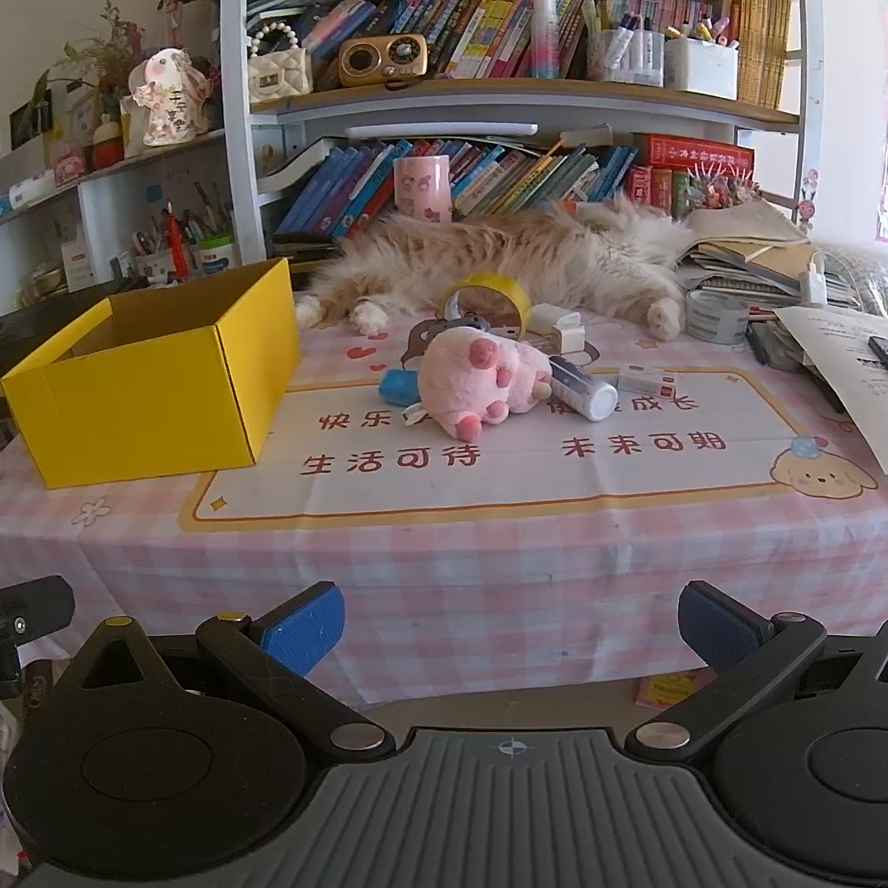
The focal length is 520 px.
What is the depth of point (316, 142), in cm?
68.2
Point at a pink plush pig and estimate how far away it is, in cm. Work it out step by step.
Location: (476, 377)
Edge pixels: (423, 407), (529, 345)
Size in the image = √((529 - 423)² + (407 - 345)²) = 123 px
True size ≈ 9.7 cm
Depth = focal length × true size / size in the image = 520 × 9.7 / 123 = 41.0 cm
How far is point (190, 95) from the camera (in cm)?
58.1
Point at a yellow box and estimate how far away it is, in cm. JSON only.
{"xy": [167, 381], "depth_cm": 31.6}
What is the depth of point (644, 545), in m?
0.31
